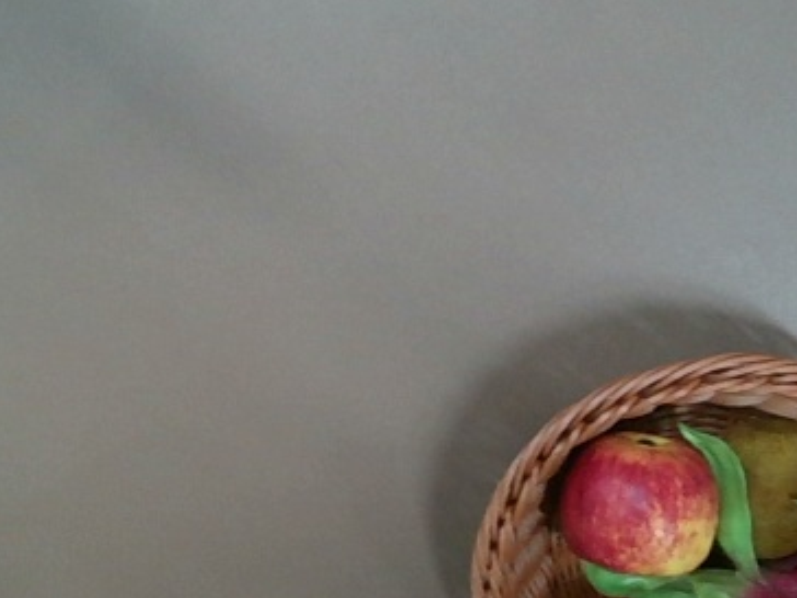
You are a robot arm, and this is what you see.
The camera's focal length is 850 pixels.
Measure the width of the red apple from the image. (Unit: inches)
=> 2.8 inches.
How much distance separates the camera from the red apple in inches?
=> 15.3 inches.
